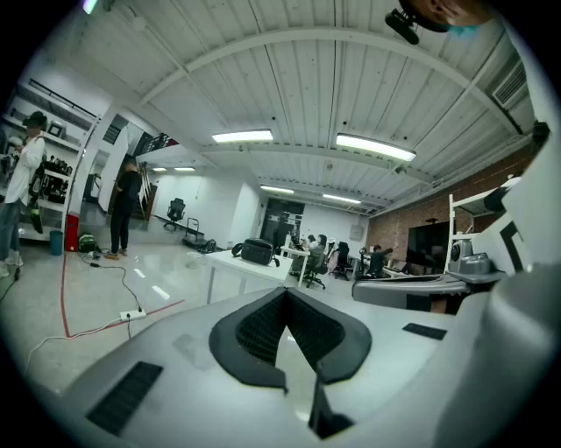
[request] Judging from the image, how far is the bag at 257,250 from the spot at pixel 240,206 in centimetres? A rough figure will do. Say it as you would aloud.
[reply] three hundred sixty-two centimetres
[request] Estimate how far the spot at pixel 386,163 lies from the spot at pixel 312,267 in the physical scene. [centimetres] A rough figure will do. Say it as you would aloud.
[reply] two hundred sixty-eight centimetres
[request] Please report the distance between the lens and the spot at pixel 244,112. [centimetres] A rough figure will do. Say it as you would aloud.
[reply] one hundred eighty-five centimetres
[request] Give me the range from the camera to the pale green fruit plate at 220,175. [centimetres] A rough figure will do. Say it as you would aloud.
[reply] not found
